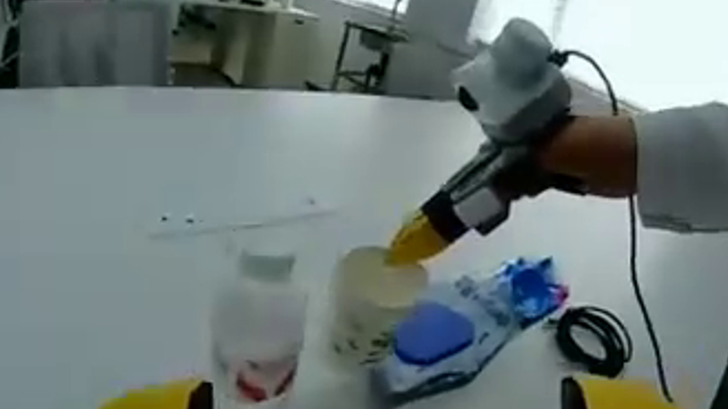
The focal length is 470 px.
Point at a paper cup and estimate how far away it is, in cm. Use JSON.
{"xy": [371, 294], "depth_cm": 32.3}
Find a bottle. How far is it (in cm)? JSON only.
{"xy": [258, 307], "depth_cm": 25.9}
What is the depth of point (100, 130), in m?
0.72
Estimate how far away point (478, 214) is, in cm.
32.8
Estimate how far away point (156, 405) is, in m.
0.09
